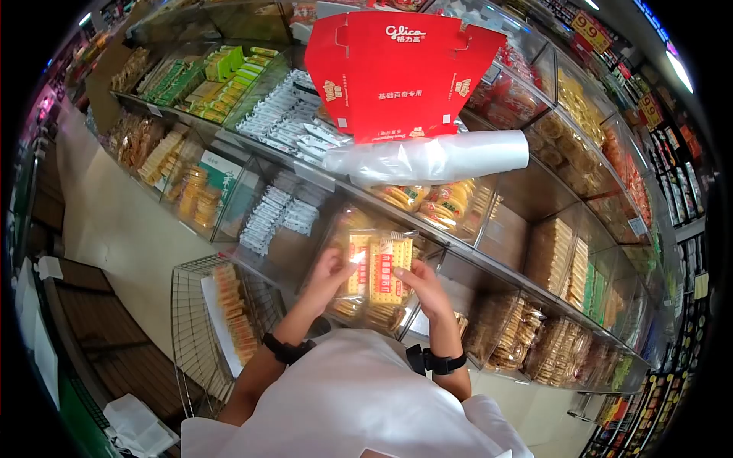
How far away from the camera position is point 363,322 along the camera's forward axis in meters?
0.617

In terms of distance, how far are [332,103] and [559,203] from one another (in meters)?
0.704

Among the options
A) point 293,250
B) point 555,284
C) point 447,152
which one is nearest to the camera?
point 447,152

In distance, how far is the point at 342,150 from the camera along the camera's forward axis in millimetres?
372

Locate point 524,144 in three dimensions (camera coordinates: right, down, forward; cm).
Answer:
(30.3, -17.0, 34.7)

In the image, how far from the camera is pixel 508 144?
1.155ft

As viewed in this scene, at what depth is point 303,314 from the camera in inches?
13.93

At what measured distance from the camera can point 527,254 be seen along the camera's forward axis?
61.9 cm

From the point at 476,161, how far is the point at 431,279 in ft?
0.745

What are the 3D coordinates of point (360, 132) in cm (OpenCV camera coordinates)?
(-0.8, -18.8, 40.5)

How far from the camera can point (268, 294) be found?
84.6 centimetres

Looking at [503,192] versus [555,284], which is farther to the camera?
[503,192]

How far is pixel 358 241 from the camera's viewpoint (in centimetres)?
39.4

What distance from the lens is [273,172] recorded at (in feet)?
2.480

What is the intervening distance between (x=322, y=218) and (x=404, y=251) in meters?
0.472

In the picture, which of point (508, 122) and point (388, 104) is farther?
point (508, 122)

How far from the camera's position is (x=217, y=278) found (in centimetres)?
77.0

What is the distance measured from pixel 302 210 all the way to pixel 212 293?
0.510 metres

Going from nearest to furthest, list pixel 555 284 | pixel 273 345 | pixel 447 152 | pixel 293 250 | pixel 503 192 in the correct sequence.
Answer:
pixel 273 345 < pixel 447 152 < pixel 555 284 < pixel 503 192 < pixel 293 250

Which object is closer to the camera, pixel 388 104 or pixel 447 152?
pixel 388 104

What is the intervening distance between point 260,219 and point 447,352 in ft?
2.206

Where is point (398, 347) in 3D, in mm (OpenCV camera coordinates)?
(72, 243, 459)

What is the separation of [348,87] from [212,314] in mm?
950
